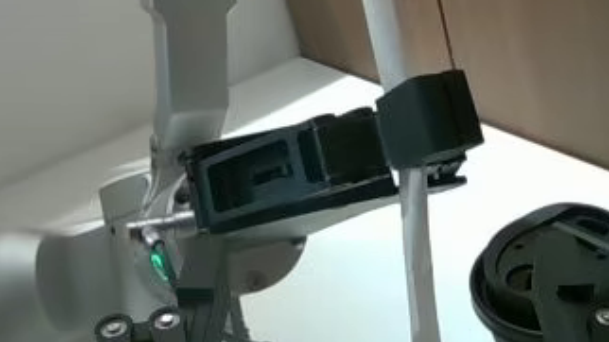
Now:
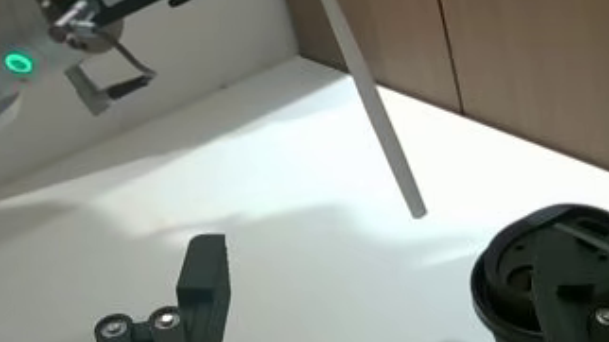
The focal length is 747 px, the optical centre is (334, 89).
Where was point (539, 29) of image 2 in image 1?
[539, 28]
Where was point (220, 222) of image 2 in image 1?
hidden
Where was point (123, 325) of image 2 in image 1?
moved
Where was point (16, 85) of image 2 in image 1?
moved
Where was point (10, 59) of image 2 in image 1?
moved
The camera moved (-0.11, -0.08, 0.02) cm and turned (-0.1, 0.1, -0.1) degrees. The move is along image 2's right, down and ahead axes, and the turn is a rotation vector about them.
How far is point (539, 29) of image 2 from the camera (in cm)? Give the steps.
Match in image 1: (539, 28)
Lens distortion: small
Corrected for the turn = (539, 28) rotated by (0.1, -0.1, 0.1) degrees = (538, 27)
Parallax in y = 27 - 29 = -2 px, too small to triangulate
Depth by eye ≈ 60.2 cm
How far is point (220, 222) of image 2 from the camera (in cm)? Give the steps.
Match in image 1: hidden, so can't triangulate
Depth by eye ≈ 67.8 cm
